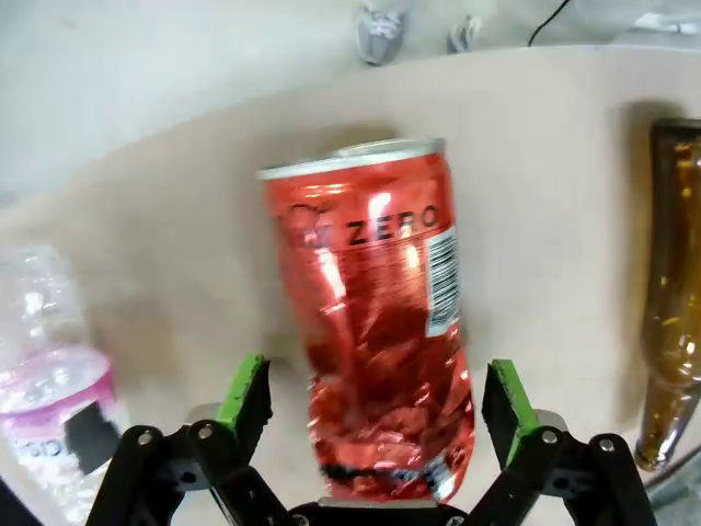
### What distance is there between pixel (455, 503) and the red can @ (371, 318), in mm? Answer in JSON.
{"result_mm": 166}

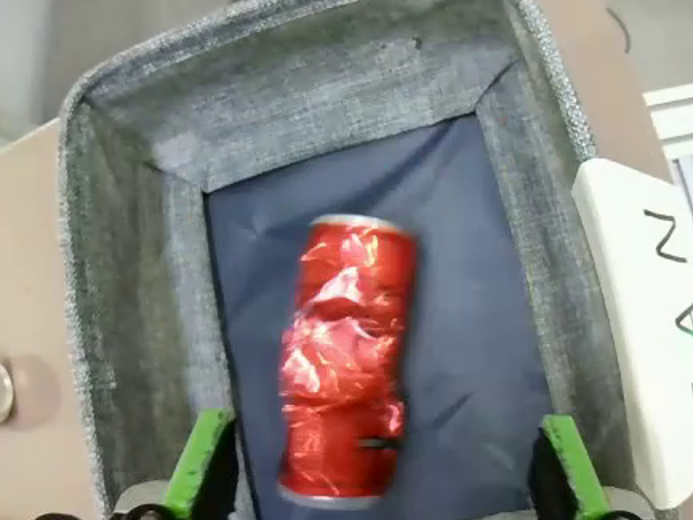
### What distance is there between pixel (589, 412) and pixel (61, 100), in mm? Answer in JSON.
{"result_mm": 1829}

